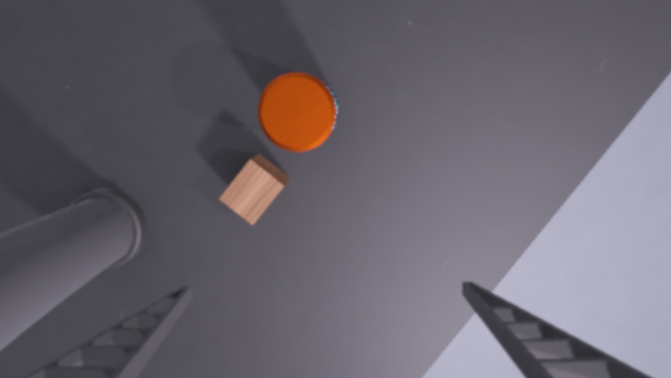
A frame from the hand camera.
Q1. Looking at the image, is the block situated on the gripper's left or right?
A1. Left.

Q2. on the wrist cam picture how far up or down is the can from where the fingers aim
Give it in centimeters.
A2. Up: 6.6 centimeters.

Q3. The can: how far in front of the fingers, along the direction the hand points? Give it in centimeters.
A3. 22.9 centimeters.

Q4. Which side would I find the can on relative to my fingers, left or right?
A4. Left.

